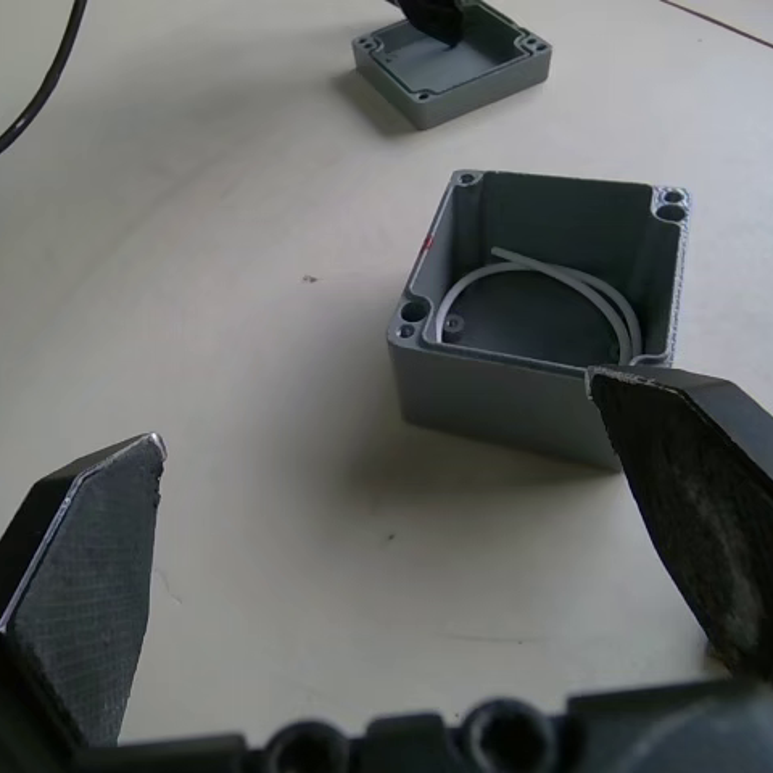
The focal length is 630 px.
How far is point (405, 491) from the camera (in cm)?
19.3
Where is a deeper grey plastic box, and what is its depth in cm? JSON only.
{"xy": [504, 385], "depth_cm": 17.3}
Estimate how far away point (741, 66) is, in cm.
29.9
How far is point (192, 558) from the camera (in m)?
0.19
